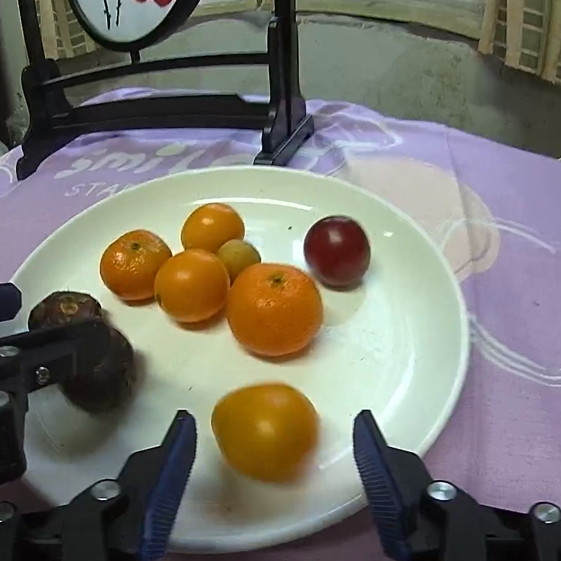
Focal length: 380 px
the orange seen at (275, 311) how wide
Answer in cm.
4.4 cm
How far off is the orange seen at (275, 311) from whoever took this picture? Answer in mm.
161 mm
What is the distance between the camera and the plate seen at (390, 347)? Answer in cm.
18.4 cm
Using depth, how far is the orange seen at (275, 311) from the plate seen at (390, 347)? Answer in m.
0.065 m
